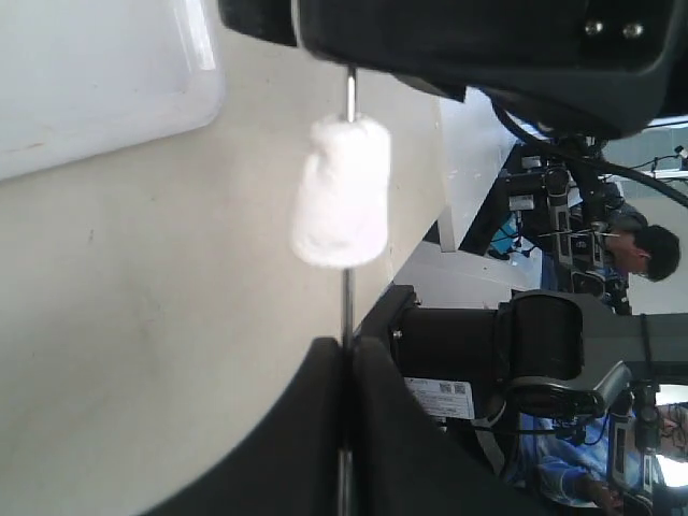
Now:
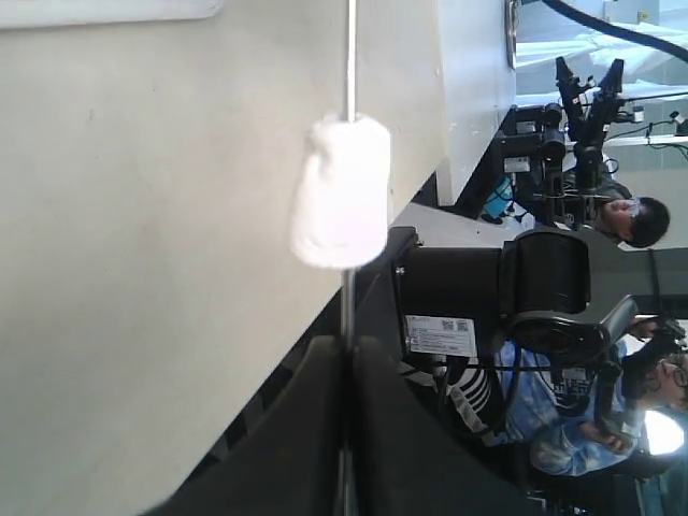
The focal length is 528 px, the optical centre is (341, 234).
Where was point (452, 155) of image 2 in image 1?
[453, 203]
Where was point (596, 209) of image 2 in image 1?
[604, 243]
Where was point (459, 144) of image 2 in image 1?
[460, 190]
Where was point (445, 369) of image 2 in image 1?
[445, 429]
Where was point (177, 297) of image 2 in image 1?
[173, 394]
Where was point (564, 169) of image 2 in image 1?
[570, 204]
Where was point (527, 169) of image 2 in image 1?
[531, 207]
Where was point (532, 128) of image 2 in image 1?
[538, 163]
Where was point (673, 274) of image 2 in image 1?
[665, 340]
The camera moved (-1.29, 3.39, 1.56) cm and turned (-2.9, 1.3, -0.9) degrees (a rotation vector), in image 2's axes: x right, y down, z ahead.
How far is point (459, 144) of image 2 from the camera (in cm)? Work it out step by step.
In image 1: (460, 190)
Lens distortion: small
Without the rotation = (460, 190) rotated by (2.9, -1.3, 0.9) degrees = (449, 165)
Shift in y = 165 - 144 = 21 px
Pixels from centre = 165 - 234 = -69 px
Depth = (focal length × move down - pixels from centre × move ahead) / shift = (528 × 3.39 - (-69) × 1.56) / 21 = (1789.92 - (-107.64)) / 21 = 1897.56 / 21 = 90.4 cm
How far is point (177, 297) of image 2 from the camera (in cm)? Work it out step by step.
In image 1: (173, 394)
Lens distortion: small
Without the rotation = (173, 394) rotated by (2.9, -1.3, 0.9) degrees = (160, 364)
Shift in y = 364 - 297 = 67 px
Pixels from centre = 364 - 234 = 130 px
Depth = (focal length × move down - pixels from centre × move ahead) / shift = (528 × 3.39 - 130 × 1.56) / 67 = (1789.92 - 202.8) / 67 = 1587.12 / 67 = 23.7 cm
